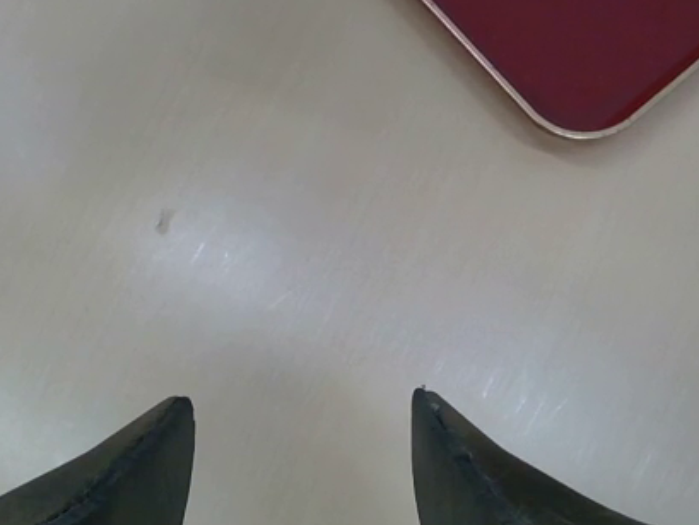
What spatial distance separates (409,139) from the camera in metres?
0.299

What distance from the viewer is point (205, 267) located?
0.293 m

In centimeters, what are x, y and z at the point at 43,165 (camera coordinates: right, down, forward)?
(-13.9, -4.4, 30.5)

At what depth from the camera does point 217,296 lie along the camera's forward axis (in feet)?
0.953

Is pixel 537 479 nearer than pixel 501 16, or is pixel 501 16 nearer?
pixel 537 479

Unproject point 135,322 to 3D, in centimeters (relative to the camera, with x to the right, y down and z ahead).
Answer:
(-9.3, 2.6, 29.0)

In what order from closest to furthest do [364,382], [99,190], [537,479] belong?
[537,479] → [364,382] → [99,190]

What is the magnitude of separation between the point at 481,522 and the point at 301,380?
0.668ft

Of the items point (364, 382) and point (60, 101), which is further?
point (60, 101)

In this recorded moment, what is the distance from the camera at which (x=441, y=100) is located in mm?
302

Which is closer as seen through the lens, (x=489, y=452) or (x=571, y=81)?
(x=489, y=452)

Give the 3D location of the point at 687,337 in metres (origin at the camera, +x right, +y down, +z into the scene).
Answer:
(0.139, 0.031, 0.279)

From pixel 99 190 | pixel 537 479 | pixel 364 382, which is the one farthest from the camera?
pixel 99 190

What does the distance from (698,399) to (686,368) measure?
0.043 feet

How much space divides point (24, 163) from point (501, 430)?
9.48 inches

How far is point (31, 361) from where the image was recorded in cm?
28.8

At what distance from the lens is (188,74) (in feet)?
1.015

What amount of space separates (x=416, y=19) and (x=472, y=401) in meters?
0.168

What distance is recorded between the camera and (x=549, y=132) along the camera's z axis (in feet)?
0.933

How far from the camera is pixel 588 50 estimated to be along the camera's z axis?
0.300 metres

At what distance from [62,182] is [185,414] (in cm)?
20.5

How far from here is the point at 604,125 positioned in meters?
0.289

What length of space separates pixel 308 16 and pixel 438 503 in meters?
0.253
